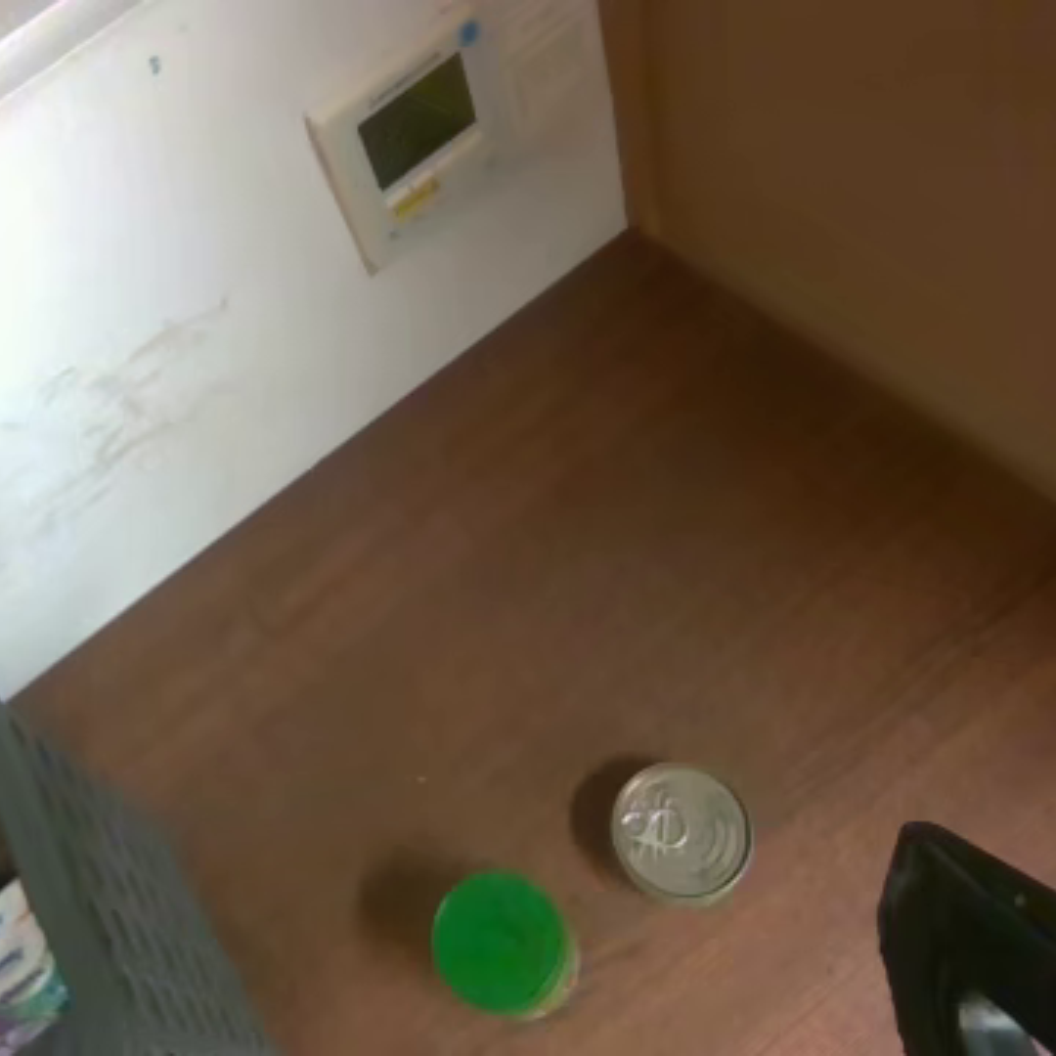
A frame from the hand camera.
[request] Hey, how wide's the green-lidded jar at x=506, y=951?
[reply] roughly 8 centimetres
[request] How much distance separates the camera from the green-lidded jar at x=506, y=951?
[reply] 47 centimetres.
